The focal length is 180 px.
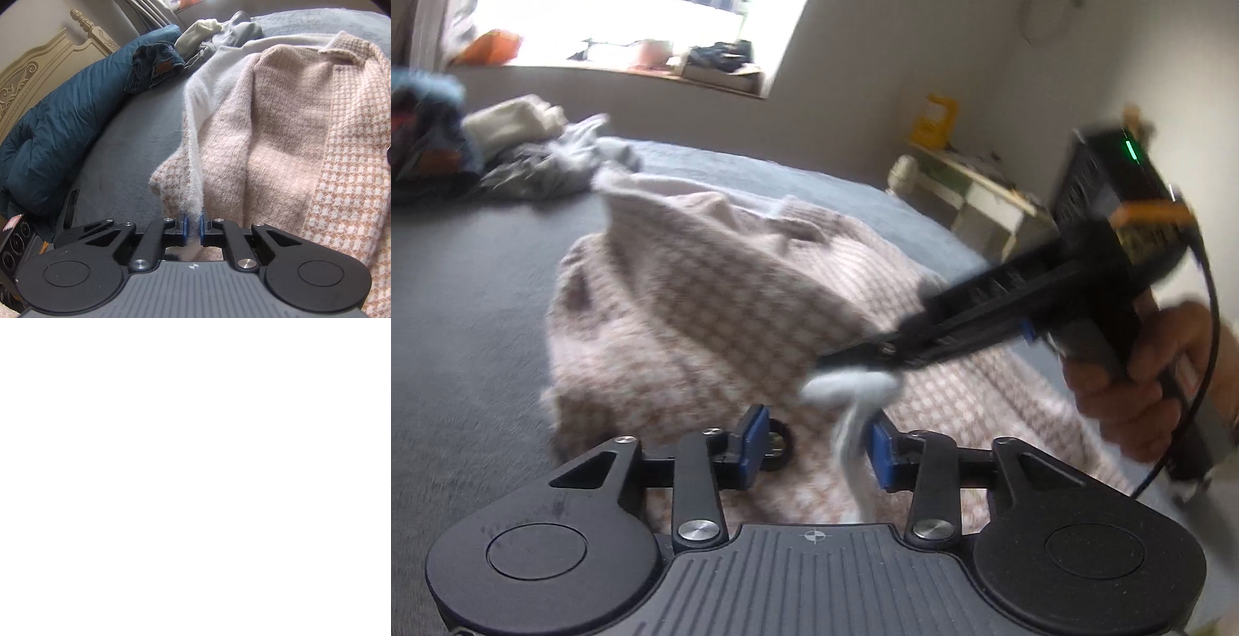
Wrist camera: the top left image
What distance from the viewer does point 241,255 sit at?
2.43 inches

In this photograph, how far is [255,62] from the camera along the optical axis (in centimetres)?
30.3

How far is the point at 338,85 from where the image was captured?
0.215 meters

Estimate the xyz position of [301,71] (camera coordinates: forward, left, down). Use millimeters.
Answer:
(273, -210, -188)

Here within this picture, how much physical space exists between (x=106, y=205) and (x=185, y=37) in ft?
2.259

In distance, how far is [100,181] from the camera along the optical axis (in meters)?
0.503

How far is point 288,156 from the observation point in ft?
0.747

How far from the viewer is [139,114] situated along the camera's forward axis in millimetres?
574

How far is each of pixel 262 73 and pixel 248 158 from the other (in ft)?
0.589

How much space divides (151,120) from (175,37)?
58.1 cm

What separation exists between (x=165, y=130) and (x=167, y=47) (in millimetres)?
388

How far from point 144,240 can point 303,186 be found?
7.64 inches

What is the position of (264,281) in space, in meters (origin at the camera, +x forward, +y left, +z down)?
(0.049, -0.023, 0.038)

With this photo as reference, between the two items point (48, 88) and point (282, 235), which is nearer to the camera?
point (282, 235)

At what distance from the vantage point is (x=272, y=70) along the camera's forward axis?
11.12 inches

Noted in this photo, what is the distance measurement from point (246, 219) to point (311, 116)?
18.3 cm

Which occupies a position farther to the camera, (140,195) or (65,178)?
(65,178)

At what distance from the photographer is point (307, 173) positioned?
0.198 meters

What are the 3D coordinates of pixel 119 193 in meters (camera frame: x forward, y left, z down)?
(0.412, 0.181, 0.061)

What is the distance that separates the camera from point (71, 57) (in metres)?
0.919

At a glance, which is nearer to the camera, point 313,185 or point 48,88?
point 313,185

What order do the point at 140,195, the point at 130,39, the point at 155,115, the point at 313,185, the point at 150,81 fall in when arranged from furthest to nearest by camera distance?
the point at 130,39
the point at 150,81
the point at 155,115
the point at 140,195
the point at 313,185

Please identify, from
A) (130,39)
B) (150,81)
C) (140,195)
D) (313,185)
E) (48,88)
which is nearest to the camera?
(313,185)
